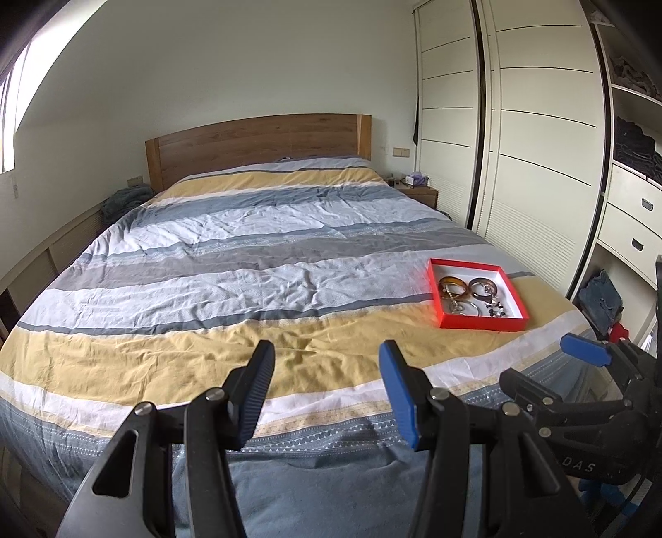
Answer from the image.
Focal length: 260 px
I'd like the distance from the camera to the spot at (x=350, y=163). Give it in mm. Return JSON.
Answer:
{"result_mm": 1685}
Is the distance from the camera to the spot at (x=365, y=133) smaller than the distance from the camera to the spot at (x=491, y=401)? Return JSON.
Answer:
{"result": false}
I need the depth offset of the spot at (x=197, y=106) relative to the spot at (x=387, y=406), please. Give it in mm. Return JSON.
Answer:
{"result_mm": 1169}
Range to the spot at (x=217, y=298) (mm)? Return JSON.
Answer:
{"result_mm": 512}
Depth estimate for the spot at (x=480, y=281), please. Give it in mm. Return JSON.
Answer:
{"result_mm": 544}
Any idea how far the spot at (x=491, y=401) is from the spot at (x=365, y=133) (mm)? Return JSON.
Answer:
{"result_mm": 2066}
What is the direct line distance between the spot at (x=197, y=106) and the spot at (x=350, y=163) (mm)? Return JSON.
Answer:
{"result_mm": 1310}
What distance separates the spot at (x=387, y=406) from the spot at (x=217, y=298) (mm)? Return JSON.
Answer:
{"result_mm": 403}
